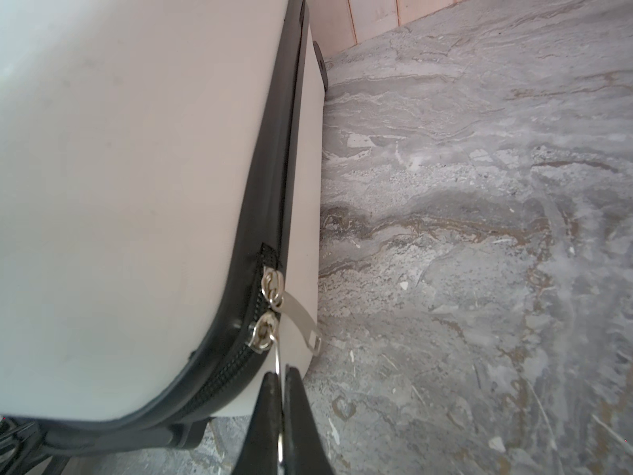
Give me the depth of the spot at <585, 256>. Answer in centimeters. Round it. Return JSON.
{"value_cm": 18}
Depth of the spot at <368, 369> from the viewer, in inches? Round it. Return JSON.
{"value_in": 7}
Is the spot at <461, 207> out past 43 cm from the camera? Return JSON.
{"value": false}
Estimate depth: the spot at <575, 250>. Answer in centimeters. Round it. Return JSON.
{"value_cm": 18}
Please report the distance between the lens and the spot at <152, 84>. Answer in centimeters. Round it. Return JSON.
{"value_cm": 6}
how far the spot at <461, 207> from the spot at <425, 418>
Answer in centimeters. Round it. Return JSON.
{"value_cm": 14}
